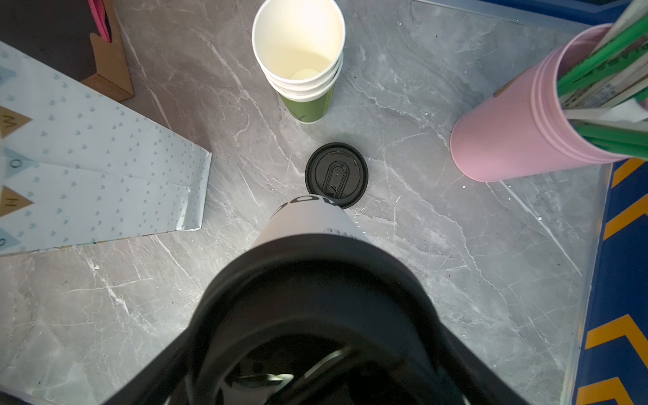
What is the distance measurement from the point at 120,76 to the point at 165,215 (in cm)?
24.4

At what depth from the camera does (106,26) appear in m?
0.342

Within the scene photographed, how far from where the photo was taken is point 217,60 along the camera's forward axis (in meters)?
0.365

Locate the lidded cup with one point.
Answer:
(316, 297)

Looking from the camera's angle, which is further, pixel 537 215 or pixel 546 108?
pixel 537 215

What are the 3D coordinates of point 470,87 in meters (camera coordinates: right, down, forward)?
(0.237, -0.159, 0.350)

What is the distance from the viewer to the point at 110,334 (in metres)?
0.345

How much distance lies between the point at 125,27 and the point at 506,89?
0.560 m

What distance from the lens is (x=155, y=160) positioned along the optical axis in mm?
231

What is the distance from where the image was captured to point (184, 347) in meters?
0.076

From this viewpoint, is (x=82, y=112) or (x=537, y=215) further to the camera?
(x=537, y=215)

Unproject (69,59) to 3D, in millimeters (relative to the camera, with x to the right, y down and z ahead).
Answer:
(-360, -187, 330)

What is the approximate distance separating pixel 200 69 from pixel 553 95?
1.437 ft

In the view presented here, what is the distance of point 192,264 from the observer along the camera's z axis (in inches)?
13.67

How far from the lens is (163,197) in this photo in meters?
0.254

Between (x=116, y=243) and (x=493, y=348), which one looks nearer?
(x=493, y=348)

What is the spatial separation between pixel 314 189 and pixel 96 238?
22.0 cm

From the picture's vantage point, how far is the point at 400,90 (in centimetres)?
35.3
